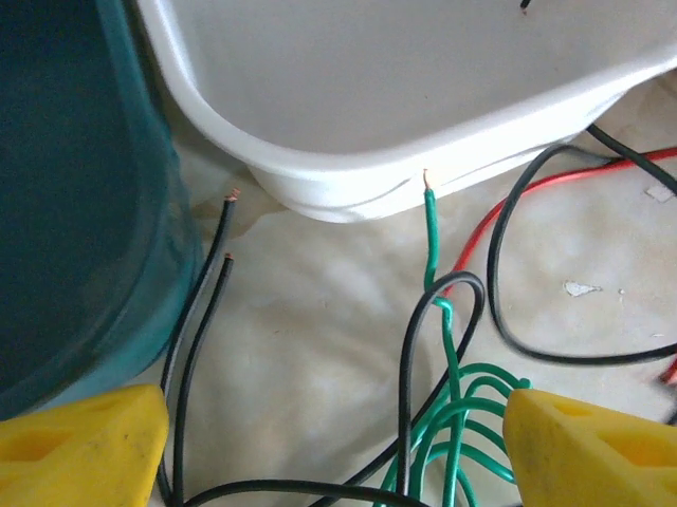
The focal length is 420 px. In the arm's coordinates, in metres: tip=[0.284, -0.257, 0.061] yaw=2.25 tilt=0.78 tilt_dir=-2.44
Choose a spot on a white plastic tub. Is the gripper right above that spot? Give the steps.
White plastic tub: pixel (340, 97)
Where the gripper would land: (337, 405)
Offset right in the picture ≈ 0.001 m
Offset up in the picture ≈ 0.122 m
Picture right, in the arm's axes = (cos(yaw), sin(yaw)) = (cos(2.25), sin(2.25)) = (-0.628, 0.778)
Picture up, in the arm's axes = (-sin(yaw), cos(yaw)) = (-0.778, -0.628)
Move = offset right × picture right + offset up × picture up = 0.001 × (-0.628, 0.778) + 0.122 × (-0.778, -0.628) = (-0.096, -0.076) m
New position = tip + move = (0.284, -0.257) + (-0.096, -0.076) = (0.188, -0.333) m
Distance to move = √((-0.096)² + (-0.076)²) = 0.122 m
Lined up (within 0.02 m)? 0.122 ≥ 0.02, so no
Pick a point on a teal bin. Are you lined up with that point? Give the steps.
Teal bin: pixel (99, 245)
Where the gripper would land: (337, 405)
Offset right in the picture ≈ -0.092 m
Offset up in the picture ≈ 0.058 m
Picture right, in the arm's axes = (cos(yaw), sin(yaw)) = (cos(2.25), sin(2.25)) = (-0.628, 0.778)
Picture up, in the arm's axes = (-sin(yaw), cos(yaw)) = (-0.778, -0.628)
Move = offset right × picture right + offset up × picture up = -0.092 × (-0.628, 0.778) + 0.058 × (-0.778, -0.628) = (0.013, -0.108) m
New position = tip + move = (0.284, -0.257) + (0.013, -0.108) = (0.297, -0.365) m
Distance to move = √(0.013² + (-0.108)²) = 0.109 m
Lined up (within 0.02 m)? 0.109 ≥ 0.02, so no
